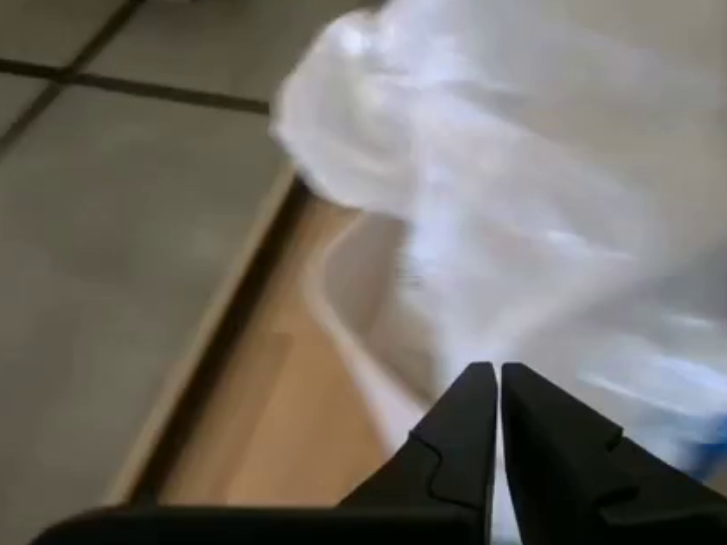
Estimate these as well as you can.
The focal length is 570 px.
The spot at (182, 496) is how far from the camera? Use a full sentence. From the viewpoint of this photo, the spot at (182, 496) is 0.51 metres away.
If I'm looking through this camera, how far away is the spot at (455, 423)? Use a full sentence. The estimated depth of the spot at (455, 423) from the camera is 0.08 metres.
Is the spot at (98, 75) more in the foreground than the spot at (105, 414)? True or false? False
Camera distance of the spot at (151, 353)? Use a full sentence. Seen from the camera, the spot at (151, 353) lies at a depth of 1.55 metres.
